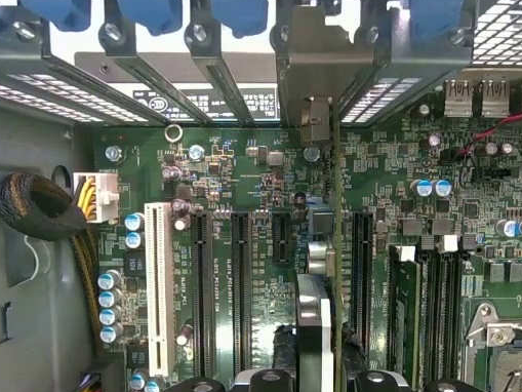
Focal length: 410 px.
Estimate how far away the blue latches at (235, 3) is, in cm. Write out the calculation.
Actual size ≈ 1.2 cm
Edges: (210, 3), (267, 3)
Apparent size = 267 - 210 = 57 px
Distance = focal length · actual size / apparent size = 410 · 1.2 / 57 = 8.6 cm
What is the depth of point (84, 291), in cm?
20.5
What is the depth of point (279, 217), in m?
0.21
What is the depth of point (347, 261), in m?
0.21
